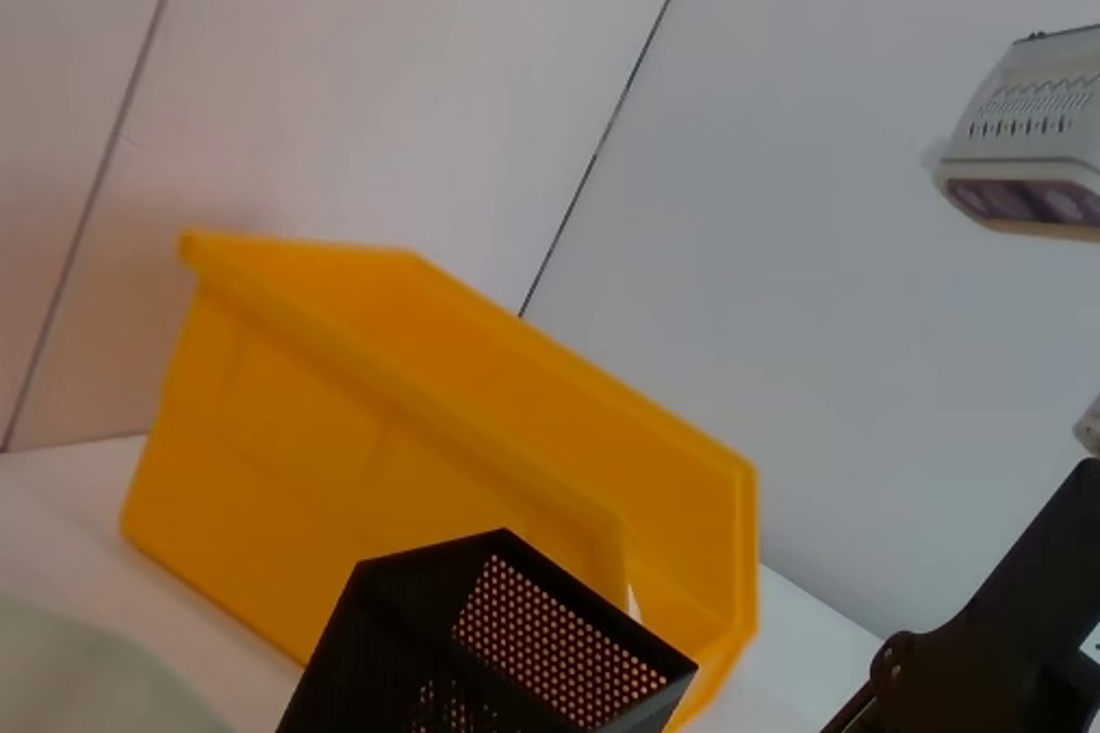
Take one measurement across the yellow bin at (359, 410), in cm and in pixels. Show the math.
Actual span ≈ 22.6 cm
Edges: (157, 422), (756, 526)
Span in pixels = √((756 − 157)² + (526 − 422)²) = 608 px
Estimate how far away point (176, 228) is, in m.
0.522
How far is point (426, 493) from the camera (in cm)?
43.4
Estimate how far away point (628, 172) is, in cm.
82.8
